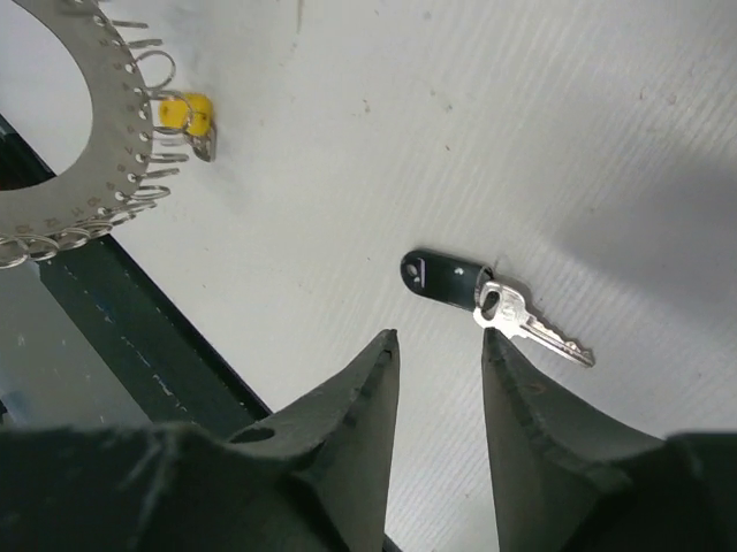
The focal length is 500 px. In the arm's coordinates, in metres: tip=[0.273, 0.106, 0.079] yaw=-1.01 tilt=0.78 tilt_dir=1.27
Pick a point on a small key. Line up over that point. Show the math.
Small key: at (506, 316)
Where the gripper would land: (524, 285)
Error right in the picture: about -0.006 m
Error up in the picture: about -0.014 m
Picture right, in the arm's axes = (cos(yaw), sin(yaw)) = (cos(-1.01), sin(-1.01)) = (0.532, -0.847)
Picture up, in the arm's axes = (-sin(yaw), cos(yaw)) = (0.847, 0.532)
Move = error right * picture right + error up * picture up = -0.006 * (0.532, -0.847) + (-0.014) * (0.847, 0.532) = (-0.015, -0.002) m
New position = tip + move = (0.273, 0.106) + (-0.015, -0.002) = (0.258, 0.104) m
Length of the move = sqrt((-0.015)^2 + (-0.002)^2) = 0.015 m
Lined up to begin with (within 0.02 m)? 0.015 < 0.02, so yes
